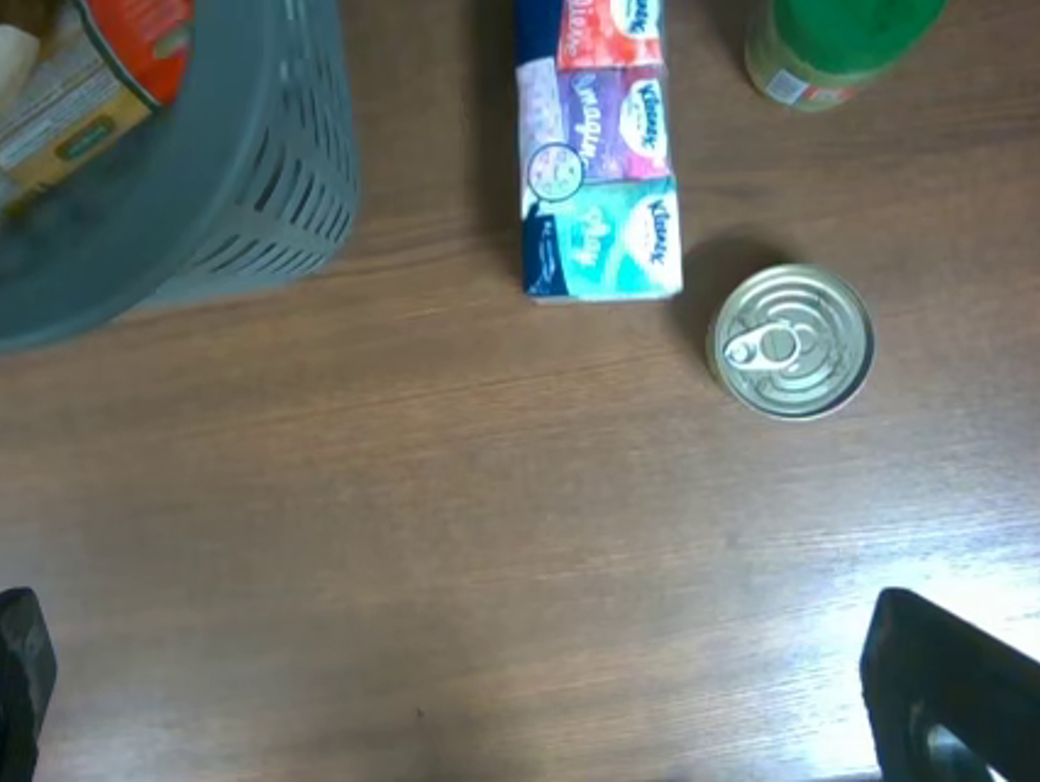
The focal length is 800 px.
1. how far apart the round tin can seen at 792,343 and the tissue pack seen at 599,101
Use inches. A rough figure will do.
6 in
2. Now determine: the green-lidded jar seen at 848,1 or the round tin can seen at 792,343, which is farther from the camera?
the round tin can
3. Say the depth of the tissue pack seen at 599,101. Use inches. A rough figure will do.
15 in
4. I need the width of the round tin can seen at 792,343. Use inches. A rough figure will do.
3 in
